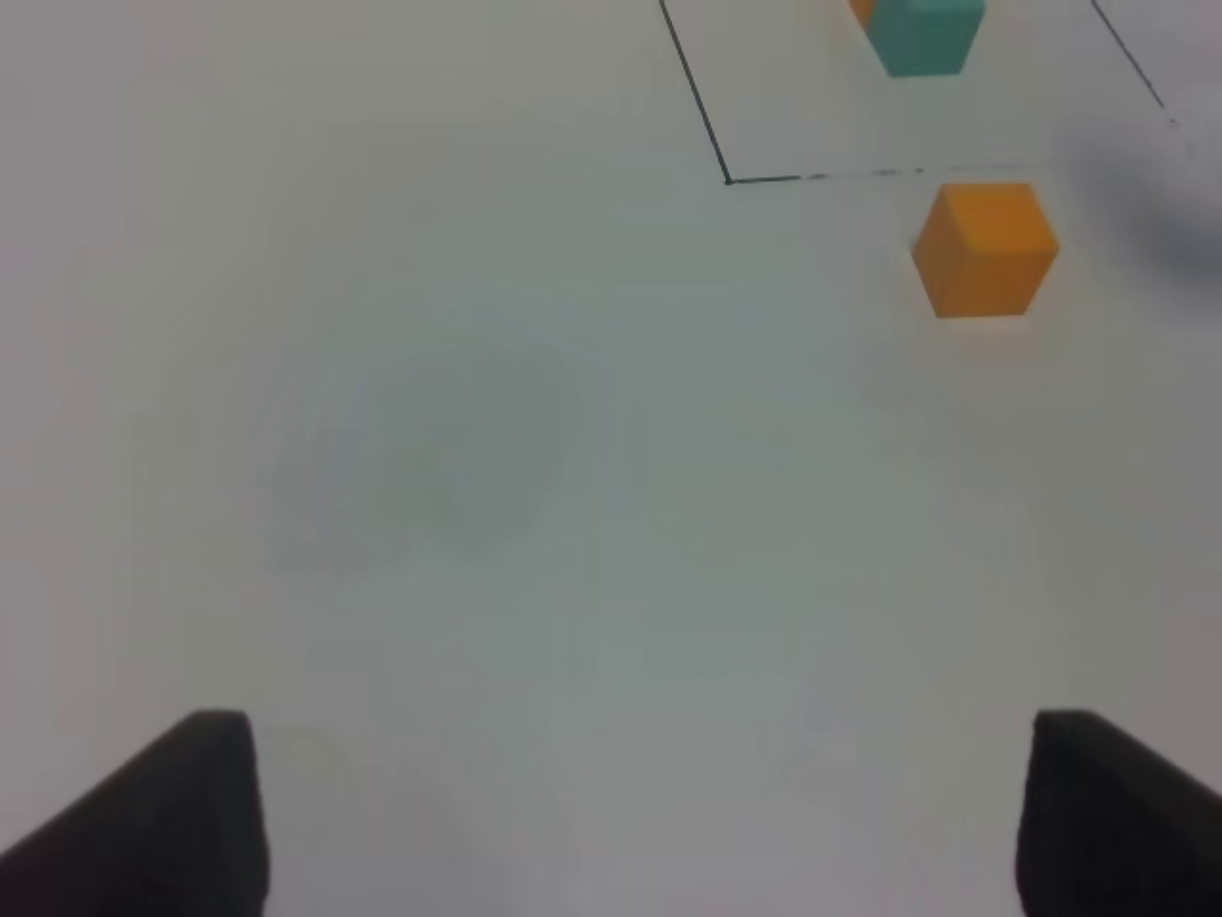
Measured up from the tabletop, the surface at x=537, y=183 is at 0.0cm.
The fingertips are 22.7cm off the tabletop.
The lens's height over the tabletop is 34.3cm.
